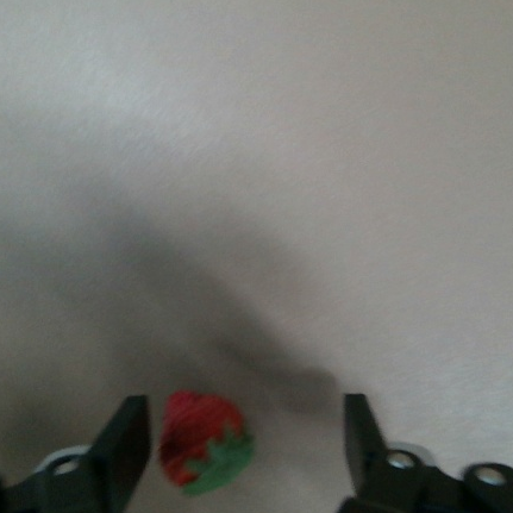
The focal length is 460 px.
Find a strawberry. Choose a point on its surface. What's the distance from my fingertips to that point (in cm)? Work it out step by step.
Where the fingertips would meet: pixel (246, 412), depth ≈ 16.4 cm
Strawberry: pixel (206, 444), depth ≈ 15.6 cm
Forward = object depth - fingertip depth = 15.6 - 16.4 = -0.8 cm
Right of the fingertips ≈ -1.3 cm
Down from the fingertips ≈ 0.8 cm
Distance = sqrt(forward^2 + right^2 + down^2) = sqrt((-0.8)^2 + (-1.3)^2 + 0.8^2) = 1.7 cm
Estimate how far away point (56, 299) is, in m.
0.19
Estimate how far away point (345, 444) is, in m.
0.15
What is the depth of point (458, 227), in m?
0.18
